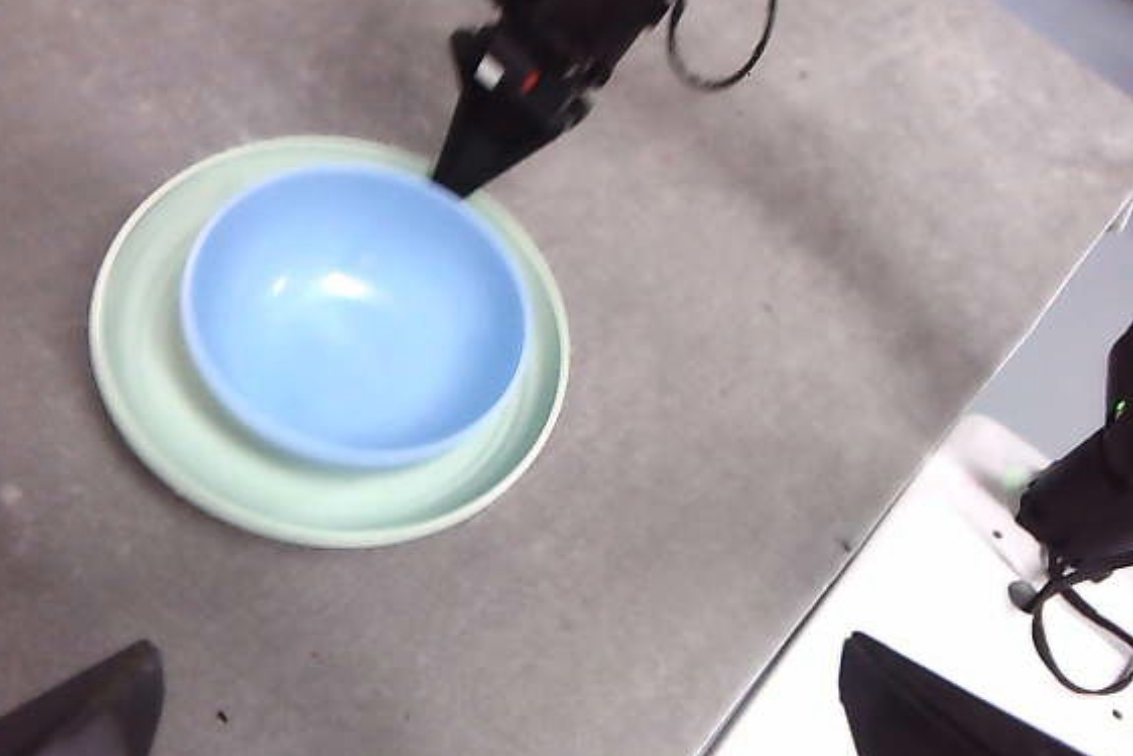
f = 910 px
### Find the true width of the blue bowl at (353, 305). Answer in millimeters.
161 millimeters.

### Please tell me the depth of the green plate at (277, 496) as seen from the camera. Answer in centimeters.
40.3 centimeters.

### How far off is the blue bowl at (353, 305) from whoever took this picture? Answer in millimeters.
463 millimeters.

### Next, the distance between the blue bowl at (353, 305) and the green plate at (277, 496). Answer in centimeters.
11.4 centimeters.

